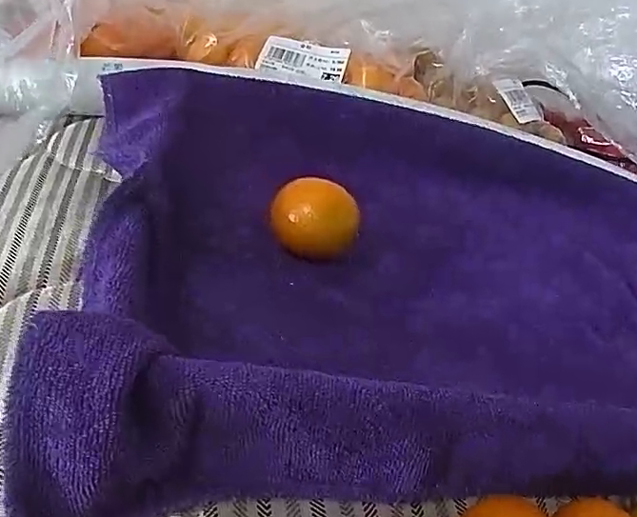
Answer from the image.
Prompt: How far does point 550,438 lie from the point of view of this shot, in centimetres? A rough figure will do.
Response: 16 centimetres

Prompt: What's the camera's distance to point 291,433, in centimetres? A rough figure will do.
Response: 15 centimetres

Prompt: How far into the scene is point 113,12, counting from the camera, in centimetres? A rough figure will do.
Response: 37 centimetres

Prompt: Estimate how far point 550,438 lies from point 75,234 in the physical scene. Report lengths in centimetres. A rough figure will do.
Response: 20 centimetres

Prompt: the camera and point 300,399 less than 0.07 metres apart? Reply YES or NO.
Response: NO

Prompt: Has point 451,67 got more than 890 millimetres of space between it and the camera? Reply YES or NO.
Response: NO

